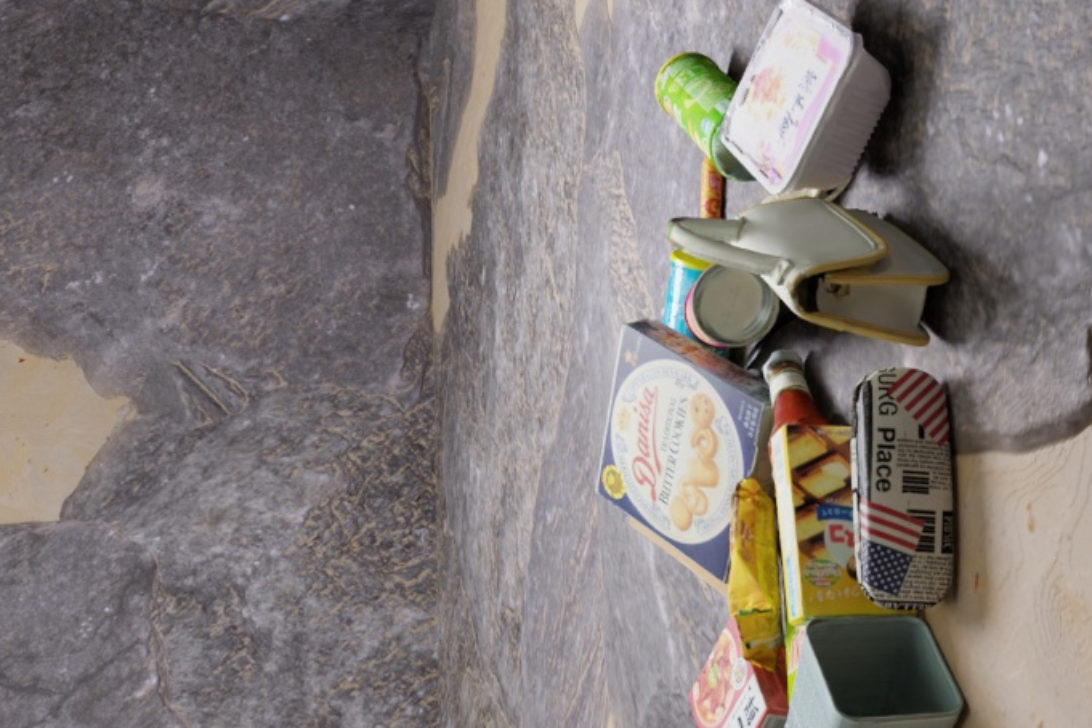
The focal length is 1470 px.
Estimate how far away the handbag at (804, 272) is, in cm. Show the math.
Edge pixels: (668, 222), (925, 304)
Real size across the line of sight ≈ 18.9 cm
Apparent size = √((925 - 668)² + (304 - 222)²) = 270 px
Depth = focal length · real size / apparent size = 1470 · 18.9 / 270 = 102.9 cm
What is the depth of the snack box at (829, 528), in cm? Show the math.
Edge pixels: (810, 425), (842, 616)
Real size across the line of sight ≈ 13.7 cm
Apparent size = √((842 - 810)² + (616 - 425)²) = 194 px
Depth = focal length · real size / apparent size = 1470 · 13.7 / 194 = 103.8 cm
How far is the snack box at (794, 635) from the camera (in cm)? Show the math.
Edge pixels: (789, 574), (788, 696)
Real size across the line of sight ≈ 9.2 cm
Apparent size = √((789 - 788)² + (696 - 574)²) = 122 px
Depth = focal length · real size / apparent size = 1470 · 9.2 / 122 = 110.9 cm
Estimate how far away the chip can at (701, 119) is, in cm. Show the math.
Edge pixels: (657, 72), (753, 179)
Real size across the line of sight ≈ 13.6 cm
Apparent size = √((753 - 657)² + (179 - 72)²) = 144 px
Depth = focal length · real size / apparent size = 1470 · 13.6 / 144 = 138.8 cm
